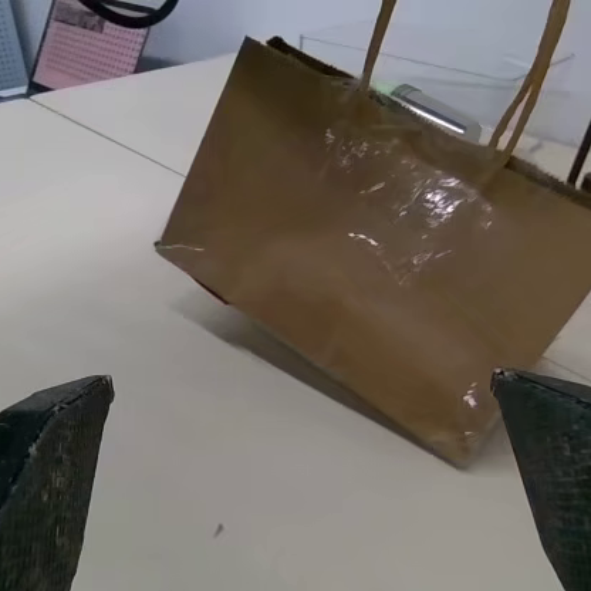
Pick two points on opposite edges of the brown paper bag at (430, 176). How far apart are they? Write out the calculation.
Real size ≈ 19.6 cm
Edge pixels: (243, 43), (590, 291)
Size in pixels = √((590 − 243)² + (291 − 43)²) = 427 px
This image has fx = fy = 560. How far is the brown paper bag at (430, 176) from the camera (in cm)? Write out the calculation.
Depth = focal length × real size ÷ size in pixels = 560 × 19.6 ÷ 427 = 25.7 cm
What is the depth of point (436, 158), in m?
0.248
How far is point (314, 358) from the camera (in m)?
0.283
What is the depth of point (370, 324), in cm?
26.6
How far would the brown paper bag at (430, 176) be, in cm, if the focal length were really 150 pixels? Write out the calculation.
Depth = focal length × real size ÷ size in pixels = 150 × 19.6 ÷ 427 = 6.9 cm
